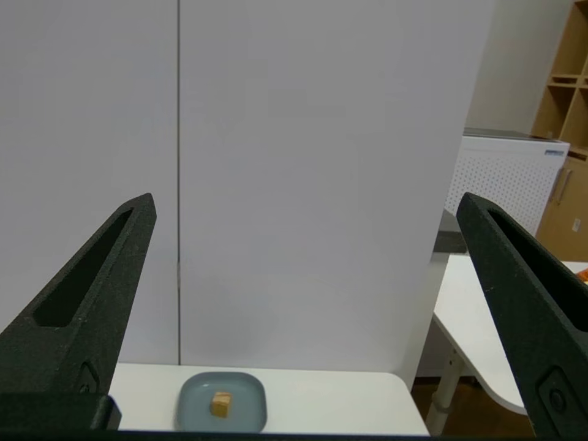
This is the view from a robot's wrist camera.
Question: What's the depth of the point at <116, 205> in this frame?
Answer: ~56.6cm

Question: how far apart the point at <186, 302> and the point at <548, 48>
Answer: ~375.6cm

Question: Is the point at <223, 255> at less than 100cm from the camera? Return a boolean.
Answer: True

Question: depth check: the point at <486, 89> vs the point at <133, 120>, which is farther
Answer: The point at <486, 89>

